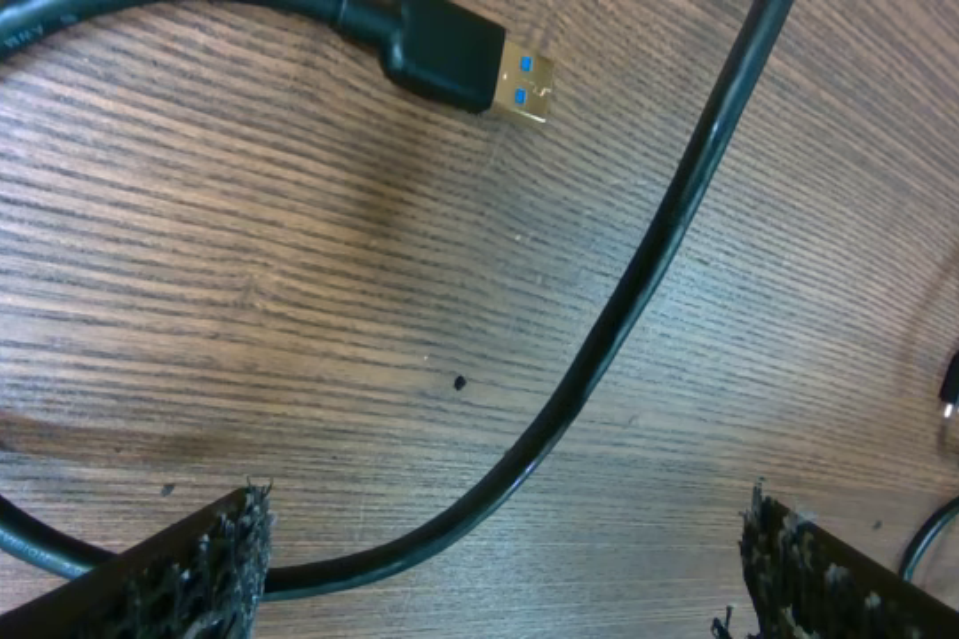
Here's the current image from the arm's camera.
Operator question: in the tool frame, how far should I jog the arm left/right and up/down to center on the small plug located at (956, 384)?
17.5 cm right, 5.0 cm down
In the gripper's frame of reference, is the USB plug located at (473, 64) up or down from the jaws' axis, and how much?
6.8 cm up
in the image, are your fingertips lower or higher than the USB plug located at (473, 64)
lower
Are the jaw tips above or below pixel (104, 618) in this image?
above
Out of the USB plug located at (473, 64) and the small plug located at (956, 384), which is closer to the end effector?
the USB plug
